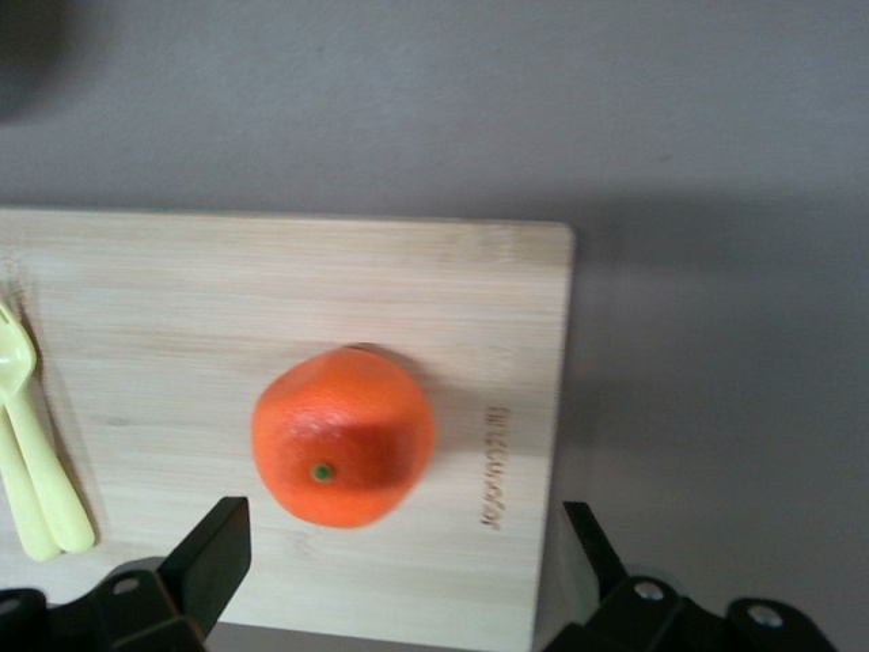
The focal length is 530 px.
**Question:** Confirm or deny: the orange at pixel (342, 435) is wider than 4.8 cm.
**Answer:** Yes.

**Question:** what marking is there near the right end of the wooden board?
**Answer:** there's a line of brown lettering or characters running up and down the board.

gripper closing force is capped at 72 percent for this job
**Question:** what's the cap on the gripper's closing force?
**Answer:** 72 percent

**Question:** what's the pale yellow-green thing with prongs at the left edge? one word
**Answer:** fork

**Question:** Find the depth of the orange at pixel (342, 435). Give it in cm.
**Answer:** 20.1 cm.

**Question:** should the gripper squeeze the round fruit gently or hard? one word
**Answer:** gently

